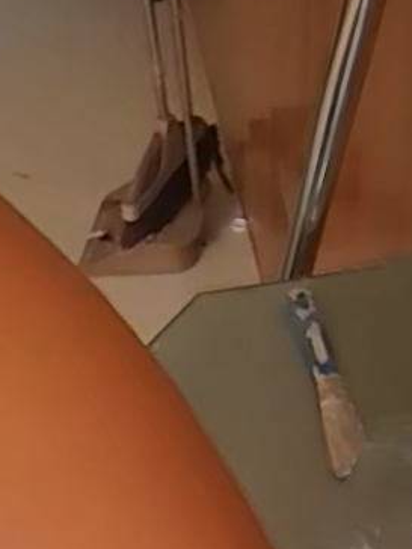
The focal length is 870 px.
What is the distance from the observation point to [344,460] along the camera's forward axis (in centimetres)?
50.3

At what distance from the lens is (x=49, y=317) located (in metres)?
0.222

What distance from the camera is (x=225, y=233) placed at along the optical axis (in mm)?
1839

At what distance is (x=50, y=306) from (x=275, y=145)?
161.7 cm

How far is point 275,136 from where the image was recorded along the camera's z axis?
71.64 inches

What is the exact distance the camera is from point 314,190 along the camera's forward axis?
2.098 feet

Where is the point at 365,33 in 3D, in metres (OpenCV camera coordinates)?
(0.106, -0.160, 0.571)

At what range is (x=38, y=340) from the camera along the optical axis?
0.217m

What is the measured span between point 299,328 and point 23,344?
371mm

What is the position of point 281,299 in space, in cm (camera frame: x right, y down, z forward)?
(5.1, 1.7, 58.8)

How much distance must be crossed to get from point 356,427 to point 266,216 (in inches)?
54.74

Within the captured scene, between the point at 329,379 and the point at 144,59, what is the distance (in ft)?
4.215

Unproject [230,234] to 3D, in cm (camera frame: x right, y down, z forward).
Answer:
(5.1, -8.5, 184.5)

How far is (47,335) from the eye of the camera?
218mm

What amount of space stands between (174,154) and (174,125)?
0.063 metres

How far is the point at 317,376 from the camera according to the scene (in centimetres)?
54.1

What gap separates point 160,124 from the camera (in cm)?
171.9
